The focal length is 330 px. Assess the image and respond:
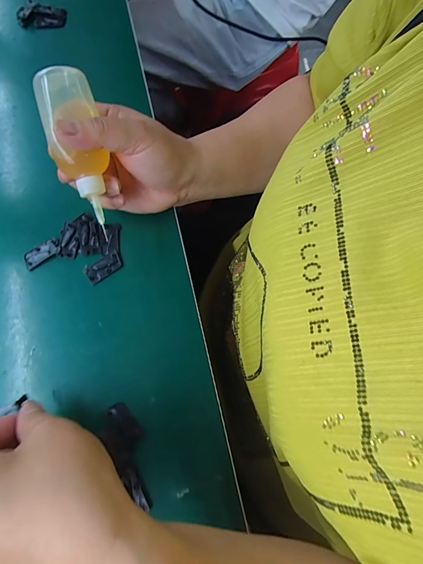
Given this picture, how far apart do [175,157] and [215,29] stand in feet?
1.562

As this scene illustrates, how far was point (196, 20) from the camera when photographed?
57.4 centimetres

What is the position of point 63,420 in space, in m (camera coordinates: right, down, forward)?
(-0.088, 0.082, 0.195)

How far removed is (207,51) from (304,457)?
0.661 metres

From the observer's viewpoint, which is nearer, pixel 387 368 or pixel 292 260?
pixel 387 368

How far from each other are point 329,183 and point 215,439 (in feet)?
0.687

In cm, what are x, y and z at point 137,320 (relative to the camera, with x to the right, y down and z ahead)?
(-6.5, 3.4, 28.7)

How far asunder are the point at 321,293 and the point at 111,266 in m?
0.188

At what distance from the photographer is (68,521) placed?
14.8 centimetres

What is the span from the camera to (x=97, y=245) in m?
0.301

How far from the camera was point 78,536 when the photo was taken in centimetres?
14.7

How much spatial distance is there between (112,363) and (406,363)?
213 millimetres

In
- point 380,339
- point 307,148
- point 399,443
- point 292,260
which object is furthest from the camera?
point 307,148

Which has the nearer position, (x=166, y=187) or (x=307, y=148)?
(x=307, y=148)

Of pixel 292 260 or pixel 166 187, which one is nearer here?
pixel 292 260

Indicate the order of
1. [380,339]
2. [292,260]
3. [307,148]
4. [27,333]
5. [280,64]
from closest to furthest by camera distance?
[380,339], [292,260], [307,148], [27,333], [280,64]

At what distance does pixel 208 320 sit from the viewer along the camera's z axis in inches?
15.12

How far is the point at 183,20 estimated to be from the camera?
565 mm

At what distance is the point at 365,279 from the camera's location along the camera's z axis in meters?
0.176

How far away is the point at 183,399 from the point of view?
280 mm

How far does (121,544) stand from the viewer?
150 millimetres

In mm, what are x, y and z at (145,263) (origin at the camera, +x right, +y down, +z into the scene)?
(-61, -17, 302)

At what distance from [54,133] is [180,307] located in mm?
166
